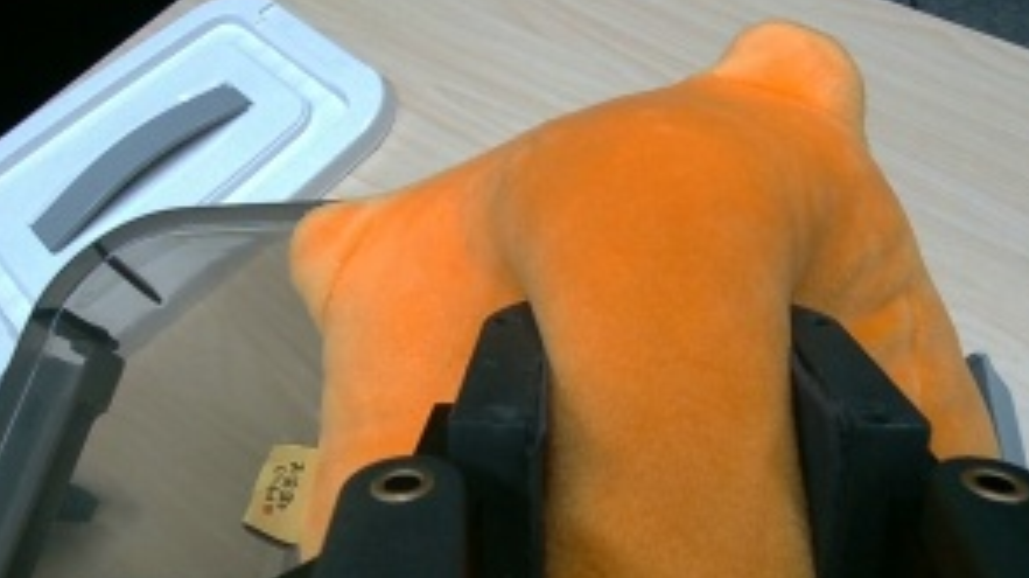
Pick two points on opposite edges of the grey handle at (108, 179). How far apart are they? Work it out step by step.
True size ≈ 12.3 cm
Endpoints: (37, 234), (229, 89)
Apparent size = √((229 - 37)² + (234 - 89)²) = 241 px
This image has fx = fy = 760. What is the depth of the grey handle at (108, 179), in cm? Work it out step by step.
Depth = focal length · true size / apparent size = 760 · 12.3 / 241 = 38.8 cm
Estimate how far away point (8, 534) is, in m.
0.21
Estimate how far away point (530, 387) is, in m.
0.08
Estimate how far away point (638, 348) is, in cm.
8.5
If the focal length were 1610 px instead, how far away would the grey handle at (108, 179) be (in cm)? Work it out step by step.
Depth = focal length · true size / apparent size = 1610 · 12.3 / 241 = 82.2 cm
